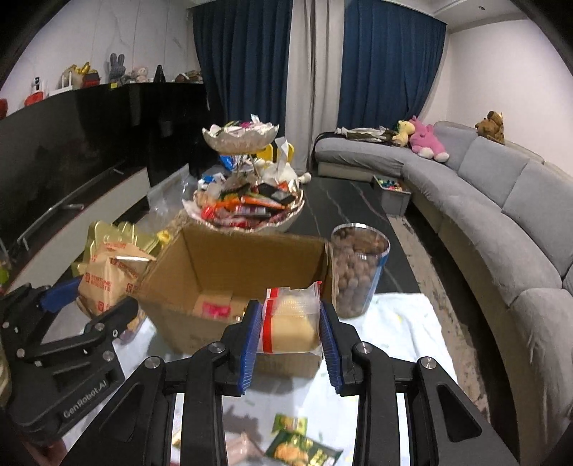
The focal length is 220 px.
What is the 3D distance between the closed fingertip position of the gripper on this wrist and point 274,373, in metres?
0.209

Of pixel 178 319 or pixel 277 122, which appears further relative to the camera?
pixel 277 122

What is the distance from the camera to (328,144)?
5.576 feet

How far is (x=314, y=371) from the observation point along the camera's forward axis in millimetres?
256

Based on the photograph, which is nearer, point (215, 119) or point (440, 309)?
point (440, 309)

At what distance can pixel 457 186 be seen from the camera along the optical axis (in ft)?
3.557

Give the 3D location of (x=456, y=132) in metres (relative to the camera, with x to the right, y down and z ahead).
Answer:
(1.670, -1.151, 1.523)

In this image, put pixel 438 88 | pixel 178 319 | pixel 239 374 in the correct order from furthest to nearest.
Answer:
1. pixel 438 88
2. pixel 178 319
3. pixel 239 374

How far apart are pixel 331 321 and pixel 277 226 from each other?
353mm

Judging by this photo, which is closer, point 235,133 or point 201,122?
point 235,133

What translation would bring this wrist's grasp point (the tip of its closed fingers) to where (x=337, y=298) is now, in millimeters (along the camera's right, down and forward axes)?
(80, 51, 231)

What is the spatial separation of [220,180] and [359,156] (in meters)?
1.311

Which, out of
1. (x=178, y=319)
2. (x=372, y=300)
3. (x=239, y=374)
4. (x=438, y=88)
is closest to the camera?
(x=239, y=374)

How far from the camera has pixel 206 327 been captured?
21.2 centimetres

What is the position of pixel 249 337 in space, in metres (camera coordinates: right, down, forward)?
(-0.016, 0.037, 0.083)

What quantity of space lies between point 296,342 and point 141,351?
347mm

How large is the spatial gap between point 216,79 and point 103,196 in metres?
1.910

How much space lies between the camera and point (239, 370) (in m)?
0.067

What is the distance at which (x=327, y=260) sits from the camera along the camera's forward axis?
0.938 ft

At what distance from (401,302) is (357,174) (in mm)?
1531

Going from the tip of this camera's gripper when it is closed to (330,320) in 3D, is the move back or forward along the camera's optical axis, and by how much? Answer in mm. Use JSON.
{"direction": "back", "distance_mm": 35}

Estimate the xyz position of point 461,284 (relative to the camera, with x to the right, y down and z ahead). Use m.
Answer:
(0.971, 0.211, 0.961)

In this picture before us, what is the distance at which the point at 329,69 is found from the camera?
1.802 m

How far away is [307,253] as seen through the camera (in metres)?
0.316

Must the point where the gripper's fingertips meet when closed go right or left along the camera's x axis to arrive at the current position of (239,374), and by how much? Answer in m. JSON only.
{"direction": "left", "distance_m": 0.018}

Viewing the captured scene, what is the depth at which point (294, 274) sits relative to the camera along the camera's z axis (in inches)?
13.59

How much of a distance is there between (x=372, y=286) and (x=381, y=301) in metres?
0.088
